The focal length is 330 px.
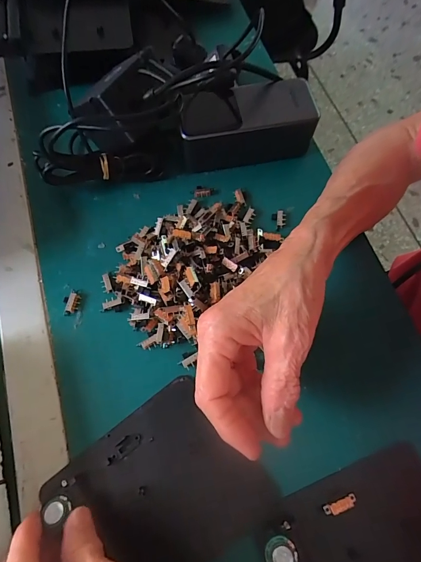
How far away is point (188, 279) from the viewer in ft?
0.85

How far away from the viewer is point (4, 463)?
0.25m

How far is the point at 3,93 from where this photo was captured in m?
0.38

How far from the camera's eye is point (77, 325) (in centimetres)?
28.5

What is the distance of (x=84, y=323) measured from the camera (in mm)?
286

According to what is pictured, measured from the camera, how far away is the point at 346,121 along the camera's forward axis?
138.4 centimetres

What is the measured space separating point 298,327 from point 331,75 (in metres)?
1.63

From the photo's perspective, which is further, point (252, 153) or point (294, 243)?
point (252, 153)

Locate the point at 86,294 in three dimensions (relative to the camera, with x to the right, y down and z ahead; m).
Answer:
(-0.108, 0.012, 0.292)

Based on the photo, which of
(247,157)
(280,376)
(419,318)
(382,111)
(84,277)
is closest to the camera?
(280,376)

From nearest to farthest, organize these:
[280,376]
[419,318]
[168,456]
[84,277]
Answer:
[280,376], [168,456], [84,277], [419,318]

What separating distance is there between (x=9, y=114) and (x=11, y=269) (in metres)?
0.19

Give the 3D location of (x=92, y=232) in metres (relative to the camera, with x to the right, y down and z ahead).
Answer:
(-0.111, -0.046, 0.315)

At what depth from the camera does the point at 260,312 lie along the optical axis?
0.19 m

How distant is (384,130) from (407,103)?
4.726 feet

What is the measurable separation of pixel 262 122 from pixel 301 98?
0.152ft

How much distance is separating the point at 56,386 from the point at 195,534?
0.15m

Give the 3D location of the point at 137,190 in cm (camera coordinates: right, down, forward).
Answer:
(-7.2, -8.9, 33.0)

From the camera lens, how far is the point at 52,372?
27.3cm

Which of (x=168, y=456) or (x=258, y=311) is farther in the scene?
(x=168, y=456)

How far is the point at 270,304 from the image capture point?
19.1 centimetres

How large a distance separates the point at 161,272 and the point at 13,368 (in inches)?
5.64

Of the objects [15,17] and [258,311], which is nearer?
[258,311]
